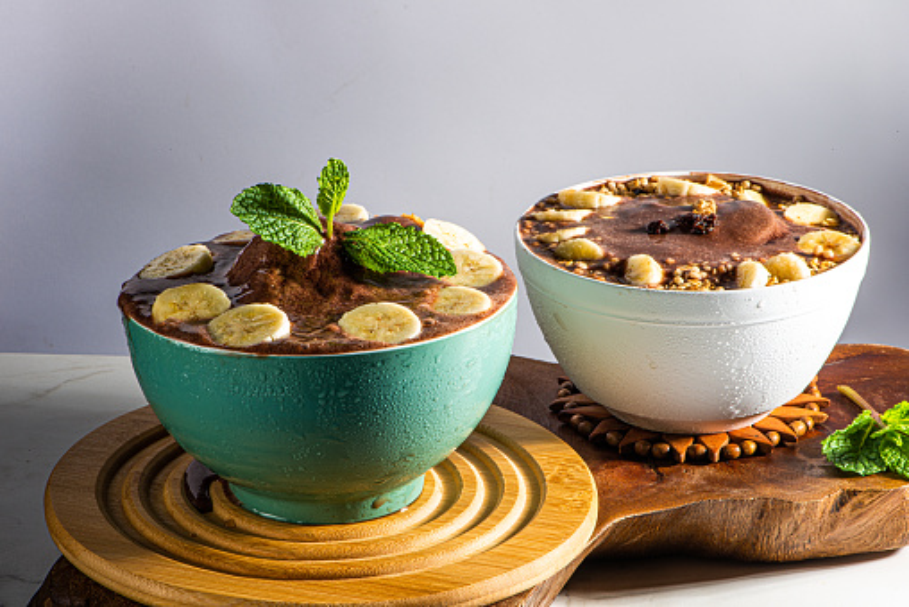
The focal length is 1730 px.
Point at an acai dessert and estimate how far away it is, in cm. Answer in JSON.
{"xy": [321, 350], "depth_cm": 62.7}
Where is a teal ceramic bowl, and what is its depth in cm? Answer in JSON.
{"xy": [326, 414], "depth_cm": 63.3}
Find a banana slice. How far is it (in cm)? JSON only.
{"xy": [382, 323], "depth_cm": 64.2}
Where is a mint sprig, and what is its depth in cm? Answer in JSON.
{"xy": [358, 244], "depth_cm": 67.4}
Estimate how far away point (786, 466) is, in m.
0.755
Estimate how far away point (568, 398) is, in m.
0.813
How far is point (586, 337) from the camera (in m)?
0.742
